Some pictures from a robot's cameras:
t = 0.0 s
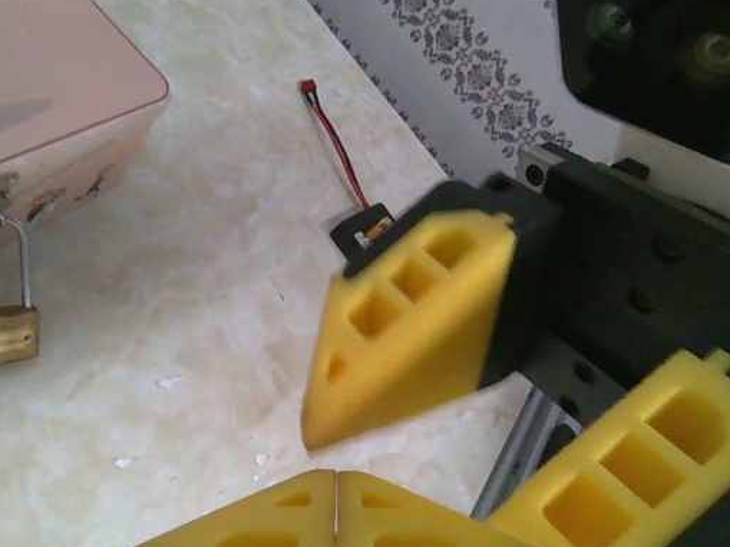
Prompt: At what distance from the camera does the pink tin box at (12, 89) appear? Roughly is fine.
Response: It's about 25 cm away.

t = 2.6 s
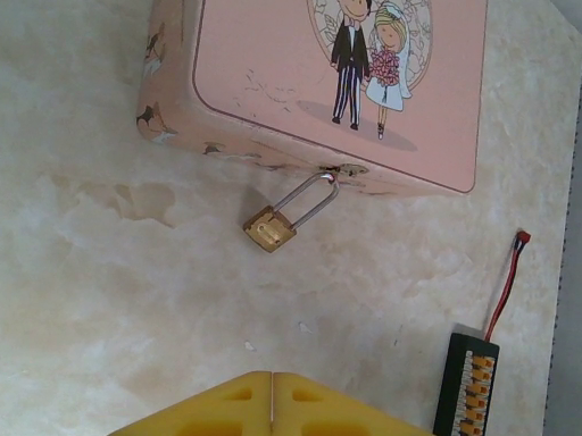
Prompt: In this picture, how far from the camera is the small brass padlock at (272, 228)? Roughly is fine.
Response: The small brass padlock at (272, 228) sits about 32 cm away.

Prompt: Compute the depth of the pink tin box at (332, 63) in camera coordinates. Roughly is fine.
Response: That's 27 cm.

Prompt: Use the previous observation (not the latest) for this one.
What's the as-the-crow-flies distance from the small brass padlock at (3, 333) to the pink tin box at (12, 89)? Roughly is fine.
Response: That's roughly 11 cm.

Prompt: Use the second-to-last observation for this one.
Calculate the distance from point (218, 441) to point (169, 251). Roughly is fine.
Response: About 13 cm apart.

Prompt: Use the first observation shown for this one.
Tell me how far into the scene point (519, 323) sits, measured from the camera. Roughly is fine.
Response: Around 15 cm.

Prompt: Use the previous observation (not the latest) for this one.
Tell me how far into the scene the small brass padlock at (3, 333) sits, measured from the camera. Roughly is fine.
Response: I'd say 26 cm.

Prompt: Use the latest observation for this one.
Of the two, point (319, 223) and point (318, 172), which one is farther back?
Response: Point (319, 223) is farther.

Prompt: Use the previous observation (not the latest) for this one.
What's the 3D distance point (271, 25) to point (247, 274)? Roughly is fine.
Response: I'd say 32 cm.

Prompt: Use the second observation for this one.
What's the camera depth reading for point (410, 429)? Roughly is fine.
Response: It's roughly 7 cm from the lens.

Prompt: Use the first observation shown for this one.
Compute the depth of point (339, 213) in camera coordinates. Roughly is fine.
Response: Roughly 50 cm from the viewpoint.

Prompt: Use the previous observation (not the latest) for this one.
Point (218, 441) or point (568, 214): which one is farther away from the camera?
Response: The more distant is point (218, 441).

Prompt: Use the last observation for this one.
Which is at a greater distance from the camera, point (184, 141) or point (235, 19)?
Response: Probably point (184, 141).

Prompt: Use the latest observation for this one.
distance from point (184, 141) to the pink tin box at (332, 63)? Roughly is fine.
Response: About 10 cm, straight-line.

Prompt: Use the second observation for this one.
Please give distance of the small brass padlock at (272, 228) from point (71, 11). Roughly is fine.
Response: Looks like 18 cm.

